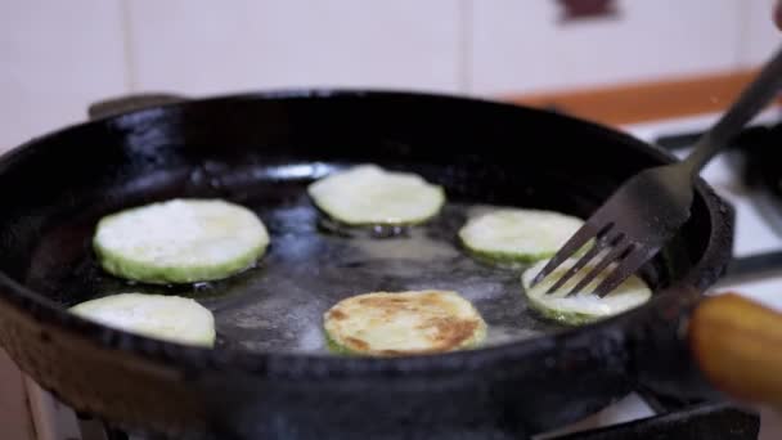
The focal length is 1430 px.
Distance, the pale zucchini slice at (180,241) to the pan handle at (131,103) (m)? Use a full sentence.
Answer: The straight-line distance between the pale zucchini slice at (180,241) and the pan handle at (131,103) is 0.08 m.
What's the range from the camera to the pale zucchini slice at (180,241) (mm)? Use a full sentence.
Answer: The z-distance from the camera to the pale zucchini slice at (180,241) is 521 mm.
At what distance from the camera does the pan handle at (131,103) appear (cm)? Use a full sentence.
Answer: The distance between the lens and the pan handle at (131,103) is 57 cm.
